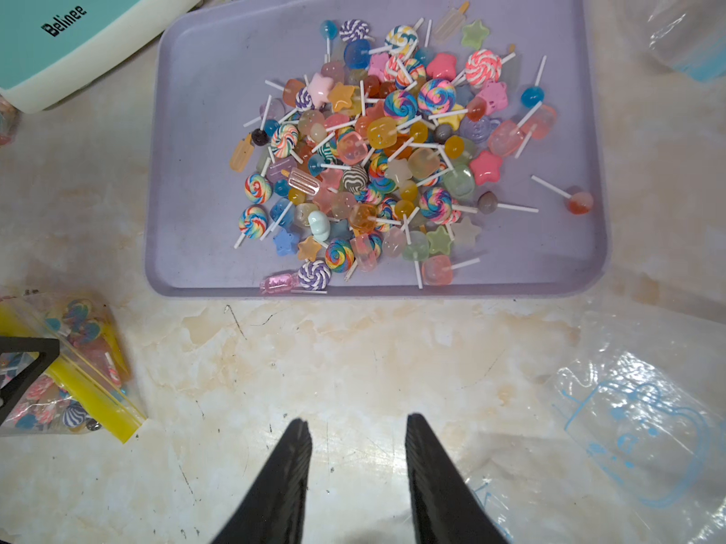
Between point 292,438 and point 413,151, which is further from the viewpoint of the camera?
point 413,151

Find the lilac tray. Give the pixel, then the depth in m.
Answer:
(197, 141), 0.302 m

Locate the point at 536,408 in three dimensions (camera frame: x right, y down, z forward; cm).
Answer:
(12.2, 9.0, 22.1)

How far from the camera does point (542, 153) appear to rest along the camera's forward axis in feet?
0.764

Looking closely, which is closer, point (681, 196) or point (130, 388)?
point (681, 196)

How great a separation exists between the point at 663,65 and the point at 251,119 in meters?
0.334

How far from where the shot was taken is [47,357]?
0.244 m

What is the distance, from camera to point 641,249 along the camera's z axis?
0.706ft

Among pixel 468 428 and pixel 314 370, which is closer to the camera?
pixel 468 428

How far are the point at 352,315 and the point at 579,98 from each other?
0.769 feet

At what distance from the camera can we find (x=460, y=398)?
23.2 centimetres

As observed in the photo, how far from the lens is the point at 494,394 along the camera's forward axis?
22.8 cm

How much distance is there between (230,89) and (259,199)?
116 mm

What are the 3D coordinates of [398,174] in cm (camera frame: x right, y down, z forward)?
(2.7, -7.1, 23.7)

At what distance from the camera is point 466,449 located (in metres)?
0.228

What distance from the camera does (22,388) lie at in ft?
0.753

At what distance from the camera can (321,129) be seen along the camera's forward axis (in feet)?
0.813

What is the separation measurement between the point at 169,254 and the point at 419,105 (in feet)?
0.872
